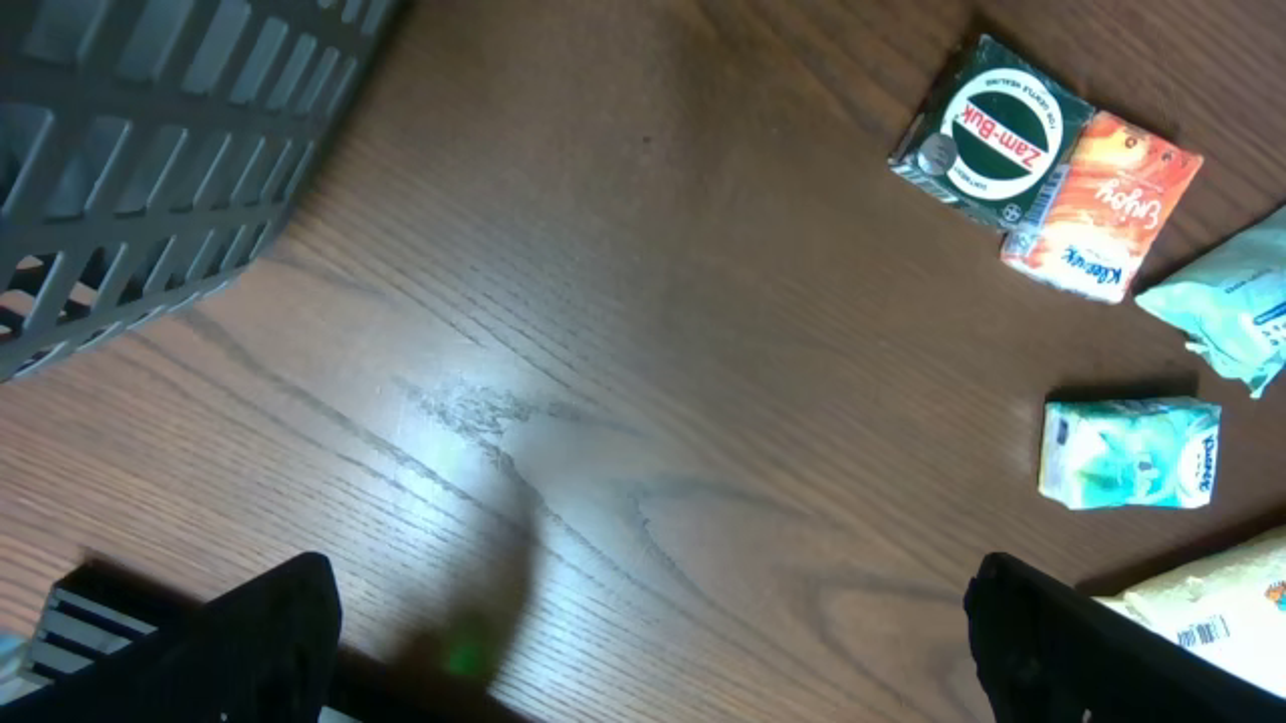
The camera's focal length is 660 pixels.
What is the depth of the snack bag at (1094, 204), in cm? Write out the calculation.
Actual span ≈ 4.7 cm
Endpoints: (1061, 185), (1151, 238)
Apparent span = √((1151 − 1061)² + (238 − 185)²) = 104 px
Depth = focal length × actual span ÷ apparent span = 660 × 4.7 ÷ 104 = 29.8 cm
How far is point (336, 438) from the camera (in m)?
0.333
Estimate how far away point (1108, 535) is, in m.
0.360
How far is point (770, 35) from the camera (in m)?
0.297
